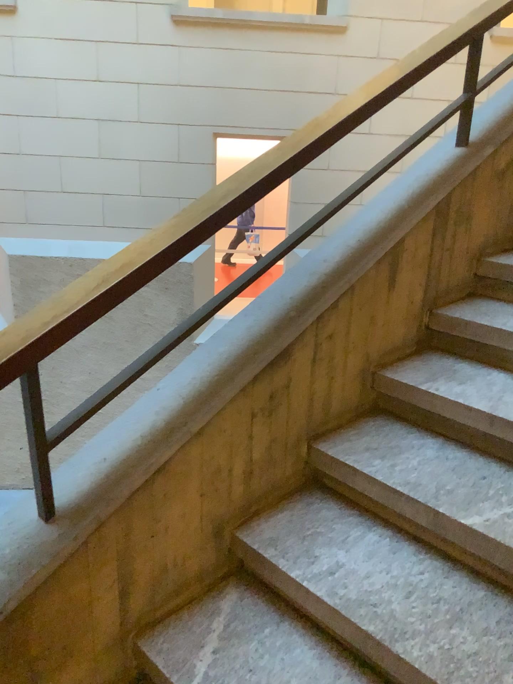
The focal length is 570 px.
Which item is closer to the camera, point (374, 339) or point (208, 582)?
point (208, 582)

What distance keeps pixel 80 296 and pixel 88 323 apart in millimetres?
64

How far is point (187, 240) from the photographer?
1.30 meters

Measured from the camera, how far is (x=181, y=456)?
4.55ft

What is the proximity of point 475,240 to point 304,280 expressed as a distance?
2.75ft

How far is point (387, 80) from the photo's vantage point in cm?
174

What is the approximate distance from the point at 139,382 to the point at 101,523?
1.12ft

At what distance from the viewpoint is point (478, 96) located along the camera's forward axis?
2.32m

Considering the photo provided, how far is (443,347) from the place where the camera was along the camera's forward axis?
2.05 m

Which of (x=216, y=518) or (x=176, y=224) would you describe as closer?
(x=176, y=224)

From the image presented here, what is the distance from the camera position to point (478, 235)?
2180mm

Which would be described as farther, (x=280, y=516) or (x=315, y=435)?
(x=315, y=435)

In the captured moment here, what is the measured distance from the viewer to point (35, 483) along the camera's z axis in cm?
125

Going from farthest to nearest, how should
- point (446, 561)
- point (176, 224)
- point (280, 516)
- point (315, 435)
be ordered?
point (315, 435)
point (280, 516)
point (446, 561)
point (176, 224)

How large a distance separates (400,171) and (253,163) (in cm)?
86

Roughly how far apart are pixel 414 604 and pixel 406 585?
0.19ft

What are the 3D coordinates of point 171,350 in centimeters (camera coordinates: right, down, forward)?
(-23, 4, 157)

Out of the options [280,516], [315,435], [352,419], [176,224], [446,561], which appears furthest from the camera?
[352,419]

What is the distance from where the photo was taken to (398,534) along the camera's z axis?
1.55m

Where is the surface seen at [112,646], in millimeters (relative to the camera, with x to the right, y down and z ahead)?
(-348, 758, 1375)

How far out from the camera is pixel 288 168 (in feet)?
4.85

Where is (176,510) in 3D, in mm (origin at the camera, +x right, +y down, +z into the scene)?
(-197, 438, 1409)

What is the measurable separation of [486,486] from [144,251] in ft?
3.57
